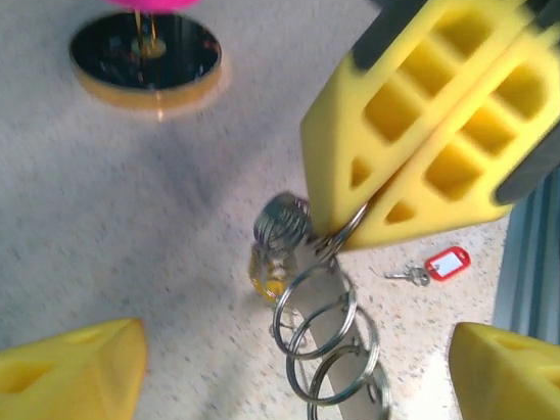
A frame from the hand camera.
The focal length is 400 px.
Check: the spot at [379, 197] nearer than 50 millimeters to camera? Answer: No
Check: the spot at [362, 259] nearer than 140 millimeters to camera? Answer: No
Check: the spot at [511, 342] nearer than 42 millimeters to camera? Answer: No
Check: the spot at [169, 275] nearer than 600 millimeters to camera? Answer: Yes
Check: the spot at [345, 230] nearer than 140 millimeters to camera? Answer: Yes
